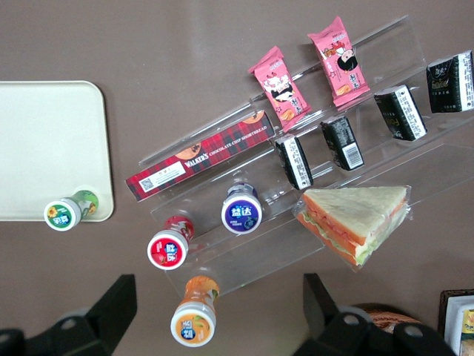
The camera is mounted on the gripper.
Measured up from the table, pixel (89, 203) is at 26 mm.
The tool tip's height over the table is 398 mm.
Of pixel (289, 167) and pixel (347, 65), pixel (289, 167) is higher.
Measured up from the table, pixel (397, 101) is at 146 mm.
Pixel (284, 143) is 146 mm above the table.
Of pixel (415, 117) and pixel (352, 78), pixel (415, 117) is higher.
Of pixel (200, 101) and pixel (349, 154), pixel (200, 101) is lower.
